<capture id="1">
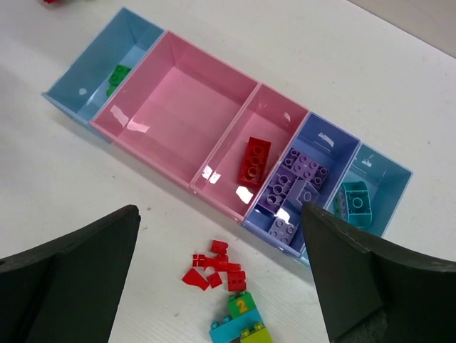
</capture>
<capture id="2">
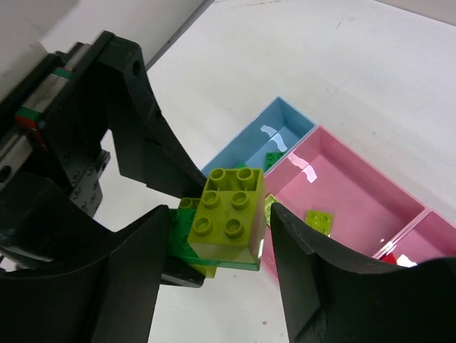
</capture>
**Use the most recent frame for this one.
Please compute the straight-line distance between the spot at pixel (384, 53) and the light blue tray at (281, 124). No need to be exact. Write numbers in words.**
Nineteen centimetres.

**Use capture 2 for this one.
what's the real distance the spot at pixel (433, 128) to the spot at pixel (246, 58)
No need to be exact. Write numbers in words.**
Thirty-two centimetres.

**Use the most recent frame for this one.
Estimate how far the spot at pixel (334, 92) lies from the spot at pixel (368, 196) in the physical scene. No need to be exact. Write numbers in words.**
Seventeen centimetres.

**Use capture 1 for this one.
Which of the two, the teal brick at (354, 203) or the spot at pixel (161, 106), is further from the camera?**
The spot at pixel (161, 106).

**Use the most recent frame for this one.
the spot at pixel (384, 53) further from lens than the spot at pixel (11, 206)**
Yep.

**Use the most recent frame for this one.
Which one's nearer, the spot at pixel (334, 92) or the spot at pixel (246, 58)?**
The spot at pixel (334, 92).

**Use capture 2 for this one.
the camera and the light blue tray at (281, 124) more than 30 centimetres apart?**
Yep.

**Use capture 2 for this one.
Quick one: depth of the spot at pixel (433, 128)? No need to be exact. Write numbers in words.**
Thirty-six centimetres.

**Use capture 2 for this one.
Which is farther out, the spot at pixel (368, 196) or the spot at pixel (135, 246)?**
The spot at pixel (368, 196).

